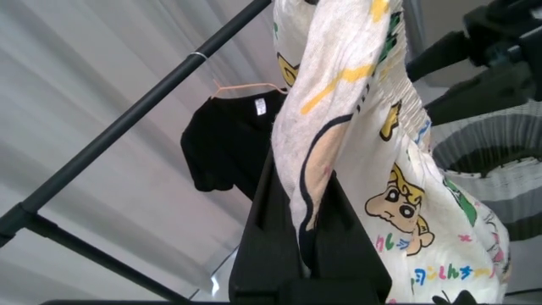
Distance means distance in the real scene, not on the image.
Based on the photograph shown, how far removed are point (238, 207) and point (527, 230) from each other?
3.759 ft

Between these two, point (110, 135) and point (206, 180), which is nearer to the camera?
point (110, 135)

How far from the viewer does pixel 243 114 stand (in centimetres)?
57.8

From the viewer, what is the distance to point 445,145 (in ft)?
3.43

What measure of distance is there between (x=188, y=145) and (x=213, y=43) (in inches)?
10.83

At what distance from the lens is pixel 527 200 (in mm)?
792

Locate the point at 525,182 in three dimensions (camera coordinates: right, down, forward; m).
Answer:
(0.703, 0.077, 0.752)

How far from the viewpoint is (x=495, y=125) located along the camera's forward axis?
1.01 m

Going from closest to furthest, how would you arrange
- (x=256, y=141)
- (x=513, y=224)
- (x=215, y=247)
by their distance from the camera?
(x=256, y=141) → (x=513, y=224) → (x=215, y=247)

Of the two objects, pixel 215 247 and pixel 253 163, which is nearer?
pixel 253 163

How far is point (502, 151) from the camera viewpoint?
106.5 cm

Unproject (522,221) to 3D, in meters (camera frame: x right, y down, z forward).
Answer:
(0.792, 0.210, 0.858)

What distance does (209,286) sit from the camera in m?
1.56

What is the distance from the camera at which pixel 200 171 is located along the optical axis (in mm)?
752

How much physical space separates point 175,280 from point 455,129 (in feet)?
4.80

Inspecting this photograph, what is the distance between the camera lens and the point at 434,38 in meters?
1.55

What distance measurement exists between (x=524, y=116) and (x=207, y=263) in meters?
1.59

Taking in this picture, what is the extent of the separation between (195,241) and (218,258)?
0.24 metres

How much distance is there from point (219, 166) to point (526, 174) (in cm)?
82.1

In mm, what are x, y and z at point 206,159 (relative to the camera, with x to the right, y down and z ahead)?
(-164, 13, 704)

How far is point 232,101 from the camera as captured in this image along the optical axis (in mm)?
566

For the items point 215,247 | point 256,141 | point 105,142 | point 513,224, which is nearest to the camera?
point 105,142
